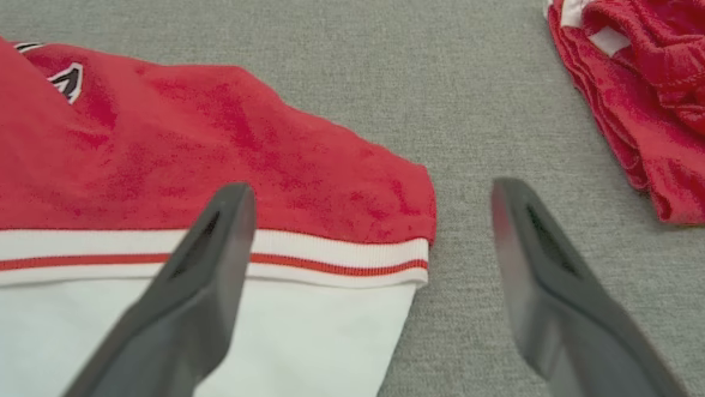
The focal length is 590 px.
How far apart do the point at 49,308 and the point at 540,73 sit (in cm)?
23.1

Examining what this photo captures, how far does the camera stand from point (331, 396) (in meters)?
0.173

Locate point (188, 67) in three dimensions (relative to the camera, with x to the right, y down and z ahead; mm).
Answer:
(-65, -52, 230)

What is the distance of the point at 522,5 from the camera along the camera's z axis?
13.09 inches

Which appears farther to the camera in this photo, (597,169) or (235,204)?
(597,169)

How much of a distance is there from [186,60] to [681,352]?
9.29 inches

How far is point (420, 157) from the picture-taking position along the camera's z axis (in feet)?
0.797

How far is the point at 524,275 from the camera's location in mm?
89

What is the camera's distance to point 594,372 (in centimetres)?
7.4

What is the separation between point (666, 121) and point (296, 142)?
0.528 feet

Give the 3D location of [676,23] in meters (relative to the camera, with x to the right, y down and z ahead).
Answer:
(0.151, -0.081, 0.268)

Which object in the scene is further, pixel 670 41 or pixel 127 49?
pixel 127 49

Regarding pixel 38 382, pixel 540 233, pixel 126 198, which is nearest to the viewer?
pixel 540 233

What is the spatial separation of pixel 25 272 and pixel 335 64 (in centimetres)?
16.4

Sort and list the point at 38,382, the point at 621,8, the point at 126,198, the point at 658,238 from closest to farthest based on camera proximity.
1. the point at 38,382
2. the point at 126,198
3. the point at 658,238
4. the point at 621,8

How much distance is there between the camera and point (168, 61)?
0.280 m

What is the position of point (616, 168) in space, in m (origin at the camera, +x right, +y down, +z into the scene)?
(0.109, -0.012, 0.243)

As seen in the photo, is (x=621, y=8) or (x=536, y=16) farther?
(x=536, y=16)

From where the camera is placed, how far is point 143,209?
0.647 feet

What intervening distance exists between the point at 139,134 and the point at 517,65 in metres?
0.183

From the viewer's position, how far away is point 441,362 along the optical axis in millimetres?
188

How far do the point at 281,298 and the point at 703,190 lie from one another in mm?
158

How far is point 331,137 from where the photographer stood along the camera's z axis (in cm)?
21.7
